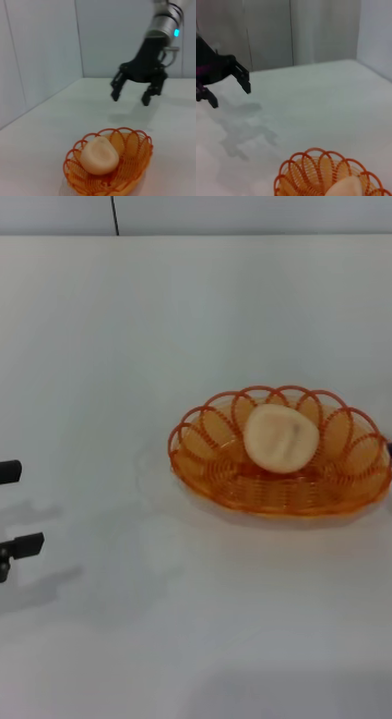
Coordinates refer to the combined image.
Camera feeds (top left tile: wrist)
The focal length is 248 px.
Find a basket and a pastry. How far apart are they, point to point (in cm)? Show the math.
Basket: pixel (141, 161), depth ≈ 40.7 cm
Pastry: pixel (100, 155), depth ≈ 39.8 cm
Gap in the image plane ≈ 6.8 cm
Depth gap = 40.7 - 39.8 = 0.9 cm
Distance = √(gap in the image plane² + depth gap²) = √(6.8² + 0.9²) = 6.9 cm
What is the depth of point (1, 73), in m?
0.60
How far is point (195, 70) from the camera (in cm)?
87.5
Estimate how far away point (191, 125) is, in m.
0.56
